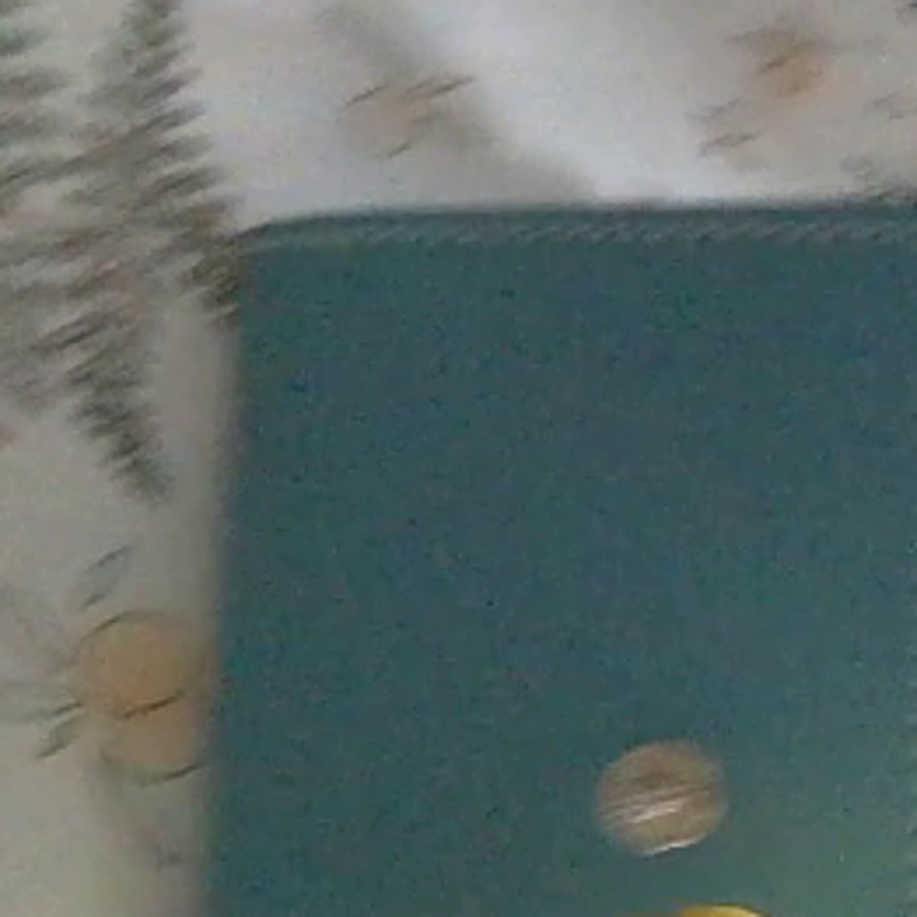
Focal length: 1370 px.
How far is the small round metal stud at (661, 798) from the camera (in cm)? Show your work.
Physical size ≈ 1.2 cm
Opposite edges: (596, 798), (726, 798)
Size in pixels = 726 − 596 = 130 px
Distance from the camera = focal length × physical size ÷ size in pixels = 1370 × 1.2 ÷ 130 = 12.6 cm
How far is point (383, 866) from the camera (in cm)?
12.8
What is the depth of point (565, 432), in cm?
12.8
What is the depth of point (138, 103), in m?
0.14
